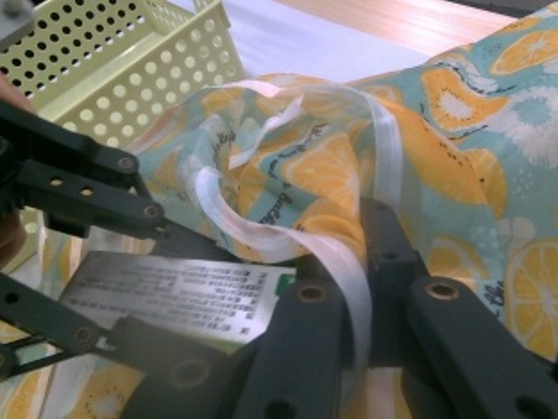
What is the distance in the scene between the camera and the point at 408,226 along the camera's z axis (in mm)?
133

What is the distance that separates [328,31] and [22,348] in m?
0.357

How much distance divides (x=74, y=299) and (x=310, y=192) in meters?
0.111

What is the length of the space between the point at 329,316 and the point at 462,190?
9.0 cm

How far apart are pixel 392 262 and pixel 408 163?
6.0cm

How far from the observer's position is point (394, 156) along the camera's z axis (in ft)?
0.433

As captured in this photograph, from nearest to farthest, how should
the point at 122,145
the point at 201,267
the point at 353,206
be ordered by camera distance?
the point at 353,206 < the point at 201,267 < the point at 122,145

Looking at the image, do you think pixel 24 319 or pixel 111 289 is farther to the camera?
pixel 111 289

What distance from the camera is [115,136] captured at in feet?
1.059

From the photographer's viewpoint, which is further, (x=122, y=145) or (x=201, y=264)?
(x=122, y=145)

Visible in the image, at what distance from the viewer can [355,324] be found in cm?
8.2

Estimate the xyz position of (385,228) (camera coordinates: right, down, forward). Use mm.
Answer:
(28, 5, 99)

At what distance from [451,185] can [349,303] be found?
7.5 cm

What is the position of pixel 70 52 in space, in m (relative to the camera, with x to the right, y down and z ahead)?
(-0.224, -0.170, 0.443)

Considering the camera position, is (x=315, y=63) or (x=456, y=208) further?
(x=315, y=63)

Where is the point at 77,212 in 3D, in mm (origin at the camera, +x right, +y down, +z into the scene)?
(-74, 1, 152)

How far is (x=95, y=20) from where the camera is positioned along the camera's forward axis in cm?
44.2

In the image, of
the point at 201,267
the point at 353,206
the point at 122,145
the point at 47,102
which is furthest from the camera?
the point at 47,102

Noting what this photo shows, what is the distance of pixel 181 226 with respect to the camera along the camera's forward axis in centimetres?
16.7

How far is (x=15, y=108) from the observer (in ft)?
0.474

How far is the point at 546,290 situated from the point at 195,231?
153 mm

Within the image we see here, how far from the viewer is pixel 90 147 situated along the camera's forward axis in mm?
158

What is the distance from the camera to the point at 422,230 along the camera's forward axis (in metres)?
0.134
